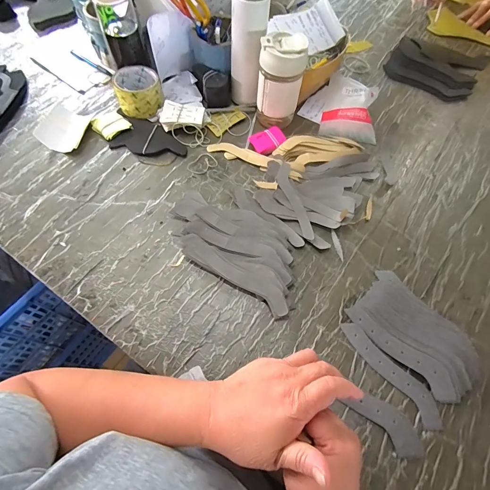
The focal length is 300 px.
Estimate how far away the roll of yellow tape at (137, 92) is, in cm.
61.3
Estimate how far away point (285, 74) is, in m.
0.535
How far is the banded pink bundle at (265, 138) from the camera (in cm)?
59.9
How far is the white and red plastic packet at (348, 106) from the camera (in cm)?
63.6
